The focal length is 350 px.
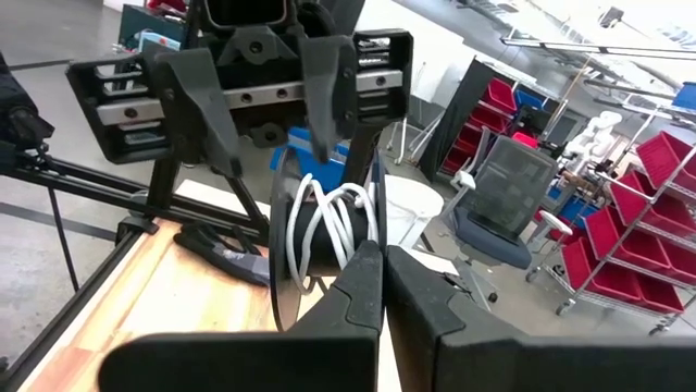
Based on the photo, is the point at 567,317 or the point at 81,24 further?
the point at 81,24

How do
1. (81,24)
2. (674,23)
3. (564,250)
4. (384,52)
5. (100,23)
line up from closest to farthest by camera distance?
1. (384,52)
2. (564,250)
3. (674,23)
4. (81,24)
5. (100,23)

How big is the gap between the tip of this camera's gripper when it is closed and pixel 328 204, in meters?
0.034

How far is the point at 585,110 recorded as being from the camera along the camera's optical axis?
510.2 cm

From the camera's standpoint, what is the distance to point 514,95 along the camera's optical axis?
4680 millimetres

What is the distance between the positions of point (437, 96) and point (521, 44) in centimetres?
146.2

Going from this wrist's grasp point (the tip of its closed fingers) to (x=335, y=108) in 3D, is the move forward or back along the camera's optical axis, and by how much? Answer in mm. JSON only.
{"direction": "forward", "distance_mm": 89}

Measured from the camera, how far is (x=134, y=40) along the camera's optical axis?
6.771ft

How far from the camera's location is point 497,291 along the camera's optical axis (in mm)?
2765

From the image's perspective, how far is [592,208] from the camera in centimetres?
303.8

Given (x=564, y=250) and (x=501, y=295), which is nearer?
(x=501, y=295)

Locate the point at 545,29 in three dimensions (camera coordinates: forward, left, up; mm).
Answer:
(4871, -2726, 2339)

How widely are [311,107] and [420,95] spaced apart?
16.542 ft

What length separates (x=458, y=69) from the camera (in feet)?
15.696

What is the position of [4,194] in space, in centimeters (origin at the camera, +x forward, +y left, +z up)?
(158.5, 156.3, 1.6)

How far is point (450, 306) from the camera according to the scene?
67mm

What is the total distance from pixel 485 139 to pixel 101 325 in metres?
3.722

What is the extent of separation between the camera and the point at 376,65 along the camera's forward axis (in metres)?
0.223

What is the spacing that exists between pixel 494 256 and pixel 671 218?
1.622m

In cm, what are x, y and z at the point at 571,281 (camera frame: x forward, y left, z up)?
(287.6, -182.2, -68.6)

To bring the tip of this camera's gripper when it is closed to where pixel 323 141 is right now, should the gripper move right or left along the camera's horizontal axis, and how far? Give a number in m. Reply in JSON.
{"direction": "left", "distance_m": 0.022}

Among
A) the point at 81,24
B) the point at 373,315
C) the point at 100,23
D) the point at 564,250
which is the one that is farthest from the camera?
the point at 100,23

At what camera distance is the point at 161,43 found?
2.055 m

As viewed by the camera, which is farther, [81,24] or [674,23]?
[81,24]

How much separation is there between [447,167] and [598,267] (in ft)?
7.472

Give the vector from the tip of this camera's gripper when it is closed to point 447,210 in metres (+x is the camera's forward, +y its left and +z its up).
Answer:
(2.285, -0.653, -0.068)

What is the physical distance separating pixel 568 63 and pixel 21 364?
6.258 metres
